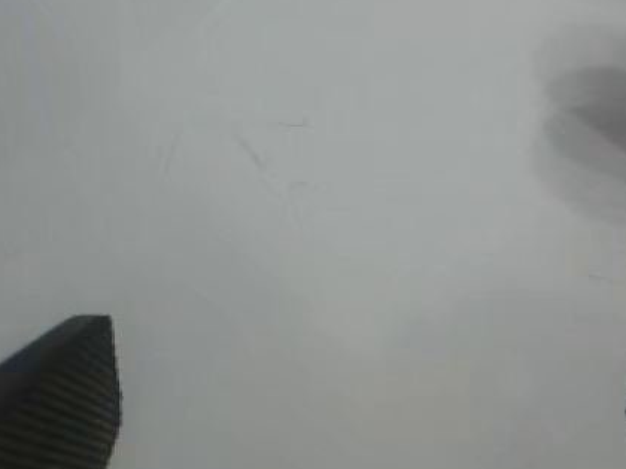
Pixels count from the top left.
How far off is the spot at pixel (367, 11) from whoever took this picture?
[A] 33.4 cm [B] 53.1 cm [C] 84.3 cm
[B]
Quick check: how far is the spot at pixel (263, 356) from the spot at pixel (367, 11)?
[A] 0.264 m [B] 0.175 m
[A]
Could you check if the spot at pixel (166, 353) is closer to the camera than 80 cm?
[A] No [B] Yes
[B]
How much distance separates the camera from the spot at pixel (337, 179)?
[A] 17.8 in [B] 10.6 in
[A]
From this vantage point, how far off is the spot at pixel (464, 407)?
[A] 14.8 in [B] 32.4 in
[A]
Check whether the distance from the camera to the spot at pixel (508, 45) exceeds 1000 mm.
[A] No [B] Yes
[A]
